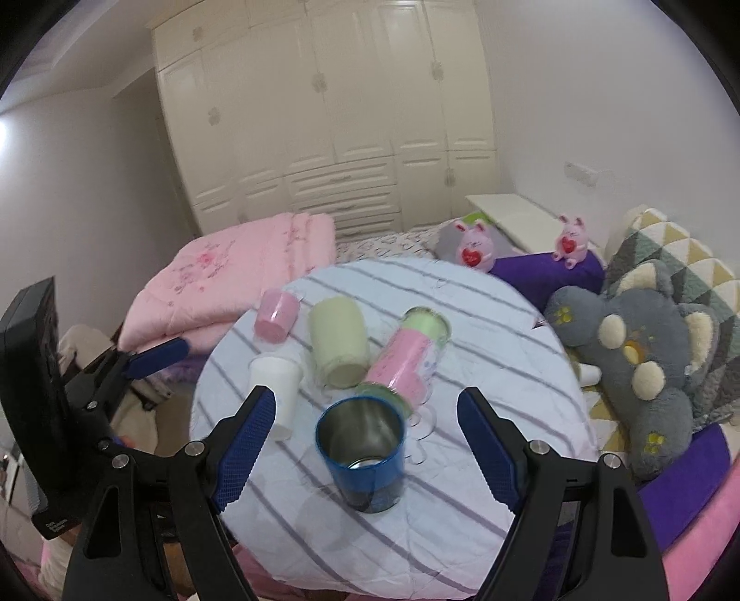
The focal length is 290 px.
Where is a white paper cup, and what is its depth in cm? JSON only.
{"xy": [281, 374], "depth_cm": 31.6}
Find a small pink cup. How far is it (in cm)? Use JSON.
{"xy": [278, 305], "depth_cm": 43.7}
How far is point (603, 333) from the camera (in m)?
0.563
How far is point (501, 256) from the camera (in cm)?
103.6
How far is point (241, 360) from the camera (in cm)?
42.5
